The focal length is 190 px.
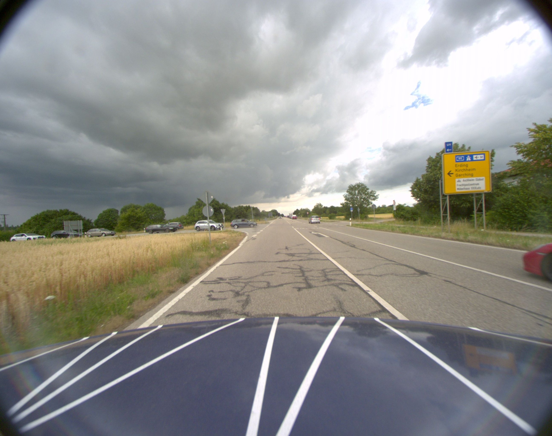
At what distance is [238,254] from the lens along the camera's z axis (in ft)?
29.0

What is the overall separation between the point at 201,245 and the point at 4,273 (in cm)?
588

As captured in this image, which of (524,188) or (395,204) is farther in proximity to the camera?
(395,204)

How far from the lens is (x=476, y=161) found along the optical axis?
11.1 meters

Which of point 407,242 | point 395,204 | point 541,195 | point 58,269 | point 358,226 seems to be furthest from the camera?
point 395,204

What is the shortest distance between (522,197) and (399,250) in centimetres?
1219

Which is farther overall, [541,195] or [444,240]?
[541,195]

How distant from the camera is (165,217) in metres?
57.7

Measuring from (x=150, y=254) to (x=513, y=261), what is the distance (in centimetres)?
1178

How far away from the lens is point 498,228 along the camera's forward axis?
1444cm

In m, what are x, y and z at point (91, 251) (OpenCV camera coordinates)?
(-7.16, 1.20, 7.46)

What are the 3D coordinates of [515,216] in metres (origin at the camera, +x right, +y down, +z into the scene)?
(16.00, -0.22, 13.01)

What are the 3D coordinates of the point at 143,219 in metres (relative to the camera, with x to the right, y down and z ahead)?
(-34.26, -0.21, 49.78)

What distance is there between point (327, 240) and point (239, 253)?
19.0 feet

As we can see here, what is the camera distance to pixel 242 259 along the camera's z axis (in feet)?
25.0

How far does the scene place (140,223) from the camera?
4852cm

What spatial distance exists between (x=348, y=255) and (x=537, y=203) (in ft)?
48.1

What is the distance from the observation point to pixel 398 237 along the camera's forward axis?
1242 cm

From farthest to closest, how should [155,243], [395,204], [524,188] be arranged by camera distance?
1. [395,204]
2. [524,188]
3. [155,243]

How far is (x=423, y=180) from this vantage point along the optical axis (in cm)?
2083

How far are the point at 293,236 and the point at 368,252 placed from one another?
7.25 m

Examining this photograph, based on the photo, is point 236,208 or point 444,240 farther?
point 236,208

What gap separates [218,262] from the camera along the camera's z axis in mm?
7136
